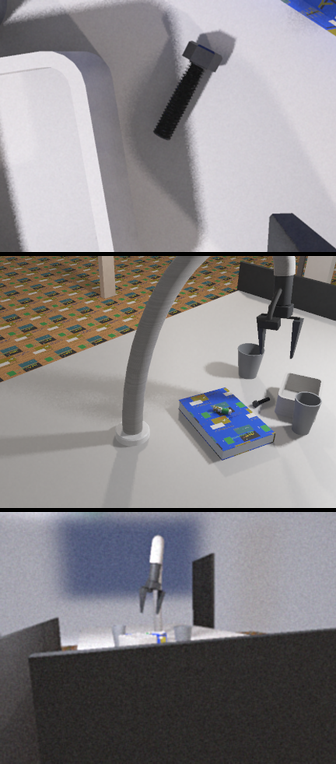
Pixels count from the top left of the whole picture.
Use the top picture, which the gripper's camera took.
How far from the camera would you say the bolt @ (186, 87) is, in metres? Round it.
Maybe 0.24 metres.

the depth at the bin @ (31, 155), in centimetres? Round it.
The depth is 26 centimetres.

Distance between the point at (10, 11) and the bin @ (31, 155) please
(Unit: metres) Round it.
I get 0.09 metres.

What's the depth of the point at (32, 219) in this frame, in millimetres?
The point at (32, 219) sits about 273 millimetres away.

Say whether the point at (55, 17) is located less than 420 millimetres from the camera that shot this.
Yes

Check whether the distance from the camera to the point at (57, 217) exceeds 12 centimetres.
Yes

